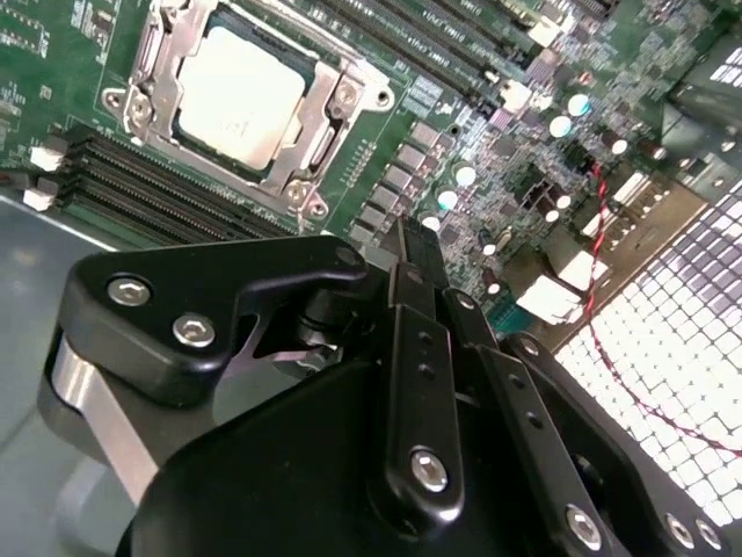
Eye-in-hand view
Query: Jaw opening for the cpu?
[A] 2.0 centimeters
[B] 19.4 centimeters
[C] 9.2 centimeters
[D] 4.3 centimeters
Result: D
Query: Can you tell how far the cpu is from the camera?
[A] 17.5 centimeters
[B] 27.8 centimeters
[C] 11.0 centimeters
[D] 44.1 centimeters
Result: A
